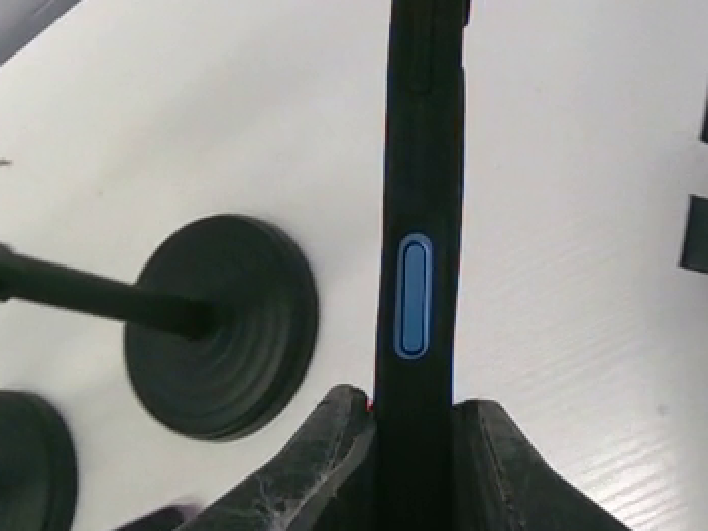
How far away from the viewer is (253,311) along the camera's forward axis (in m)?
0.415

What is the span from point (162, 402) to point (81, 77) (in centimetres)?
22.3

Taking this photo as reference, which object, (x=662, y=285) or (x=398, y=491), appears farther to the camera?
(x=662, y=285)

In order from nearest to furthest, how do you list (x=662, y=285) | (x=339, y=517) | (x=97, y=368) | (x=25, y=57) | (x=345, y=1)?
1. (x=339, y=517)
2. (x=662, y=285)
3. (x=345, y=1)
4. (x=97, y=368)
5. (x=25, y=57)

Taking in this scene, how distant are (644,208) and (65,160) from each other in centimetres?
34.8

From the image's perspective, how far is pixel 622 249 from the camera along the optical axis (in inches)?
13.51

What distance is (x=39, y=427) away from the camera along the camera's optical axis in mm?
472

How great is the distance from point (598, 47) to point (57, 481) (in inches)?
13.51

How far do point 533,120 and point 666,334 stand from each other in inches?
4.40

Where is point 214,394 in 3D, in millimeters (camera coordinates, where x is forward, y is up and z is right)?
(416, -61, -65)

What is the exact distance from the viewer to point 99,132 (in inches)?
20.67

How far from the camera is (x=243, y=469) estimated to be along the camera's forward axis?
1.362 feet

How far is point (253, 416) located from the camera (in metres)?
0.407

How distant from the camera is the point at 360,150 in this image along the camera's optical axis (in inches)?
16.65

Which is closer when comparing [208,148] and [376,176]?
[376,176]

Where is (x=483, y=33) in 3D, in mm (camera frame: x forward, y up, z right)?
(403, 107, 60)

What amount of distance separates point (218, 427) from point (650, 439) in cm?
19.9

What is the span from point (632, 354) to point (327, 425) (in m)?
0.238

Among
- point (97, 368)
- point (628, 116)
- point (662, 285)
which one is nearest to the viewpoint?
point (662, 285)

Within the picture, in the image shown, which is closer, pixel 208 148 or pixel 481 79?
pixel 481 79

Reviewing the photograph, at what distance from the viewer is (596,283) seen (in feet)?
1.133

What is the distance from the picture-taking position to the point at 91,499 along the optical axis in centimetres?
46.1

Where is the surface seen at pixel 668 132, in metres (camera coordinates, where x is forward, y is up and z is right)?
(0.344, 0.054, 0.128)
